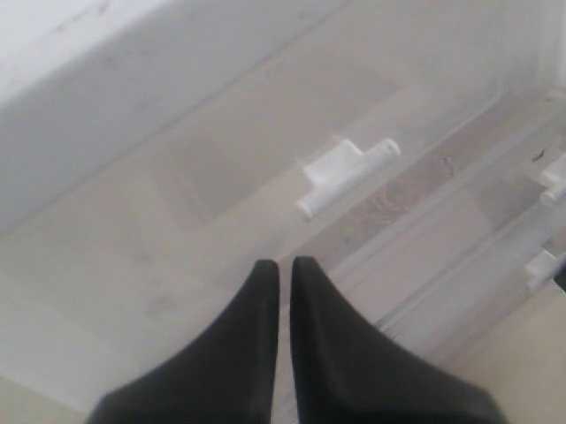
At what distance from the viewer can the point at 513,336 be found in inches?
9.94

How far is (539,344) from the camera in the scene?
24.5 centimetres

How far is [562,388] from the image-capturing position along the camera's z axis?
8.97 inches

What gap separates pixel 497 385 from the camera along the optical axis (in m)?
0.240

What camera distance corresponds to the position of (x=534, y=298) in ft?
0.862

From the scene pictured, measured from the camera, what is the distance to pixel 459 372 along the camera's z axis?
0.825 ft

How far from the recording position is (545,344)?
0.801ft

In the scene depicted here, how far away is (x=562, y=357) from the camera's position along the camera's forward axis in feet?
0.777

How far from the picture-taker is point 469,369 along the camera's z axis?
0.249 metres
